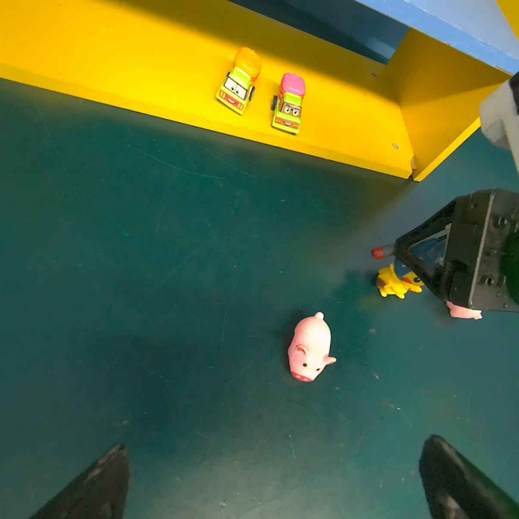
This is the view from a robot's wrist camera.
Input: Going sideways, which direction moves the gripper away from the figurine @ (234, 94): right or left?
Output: Right.
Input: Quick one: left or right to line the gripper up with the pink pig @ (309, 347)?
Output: Right.
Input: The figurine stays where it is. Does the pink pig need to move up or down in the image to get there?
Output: Up.
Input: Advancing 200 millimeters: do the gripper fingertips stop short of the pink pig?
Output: No.
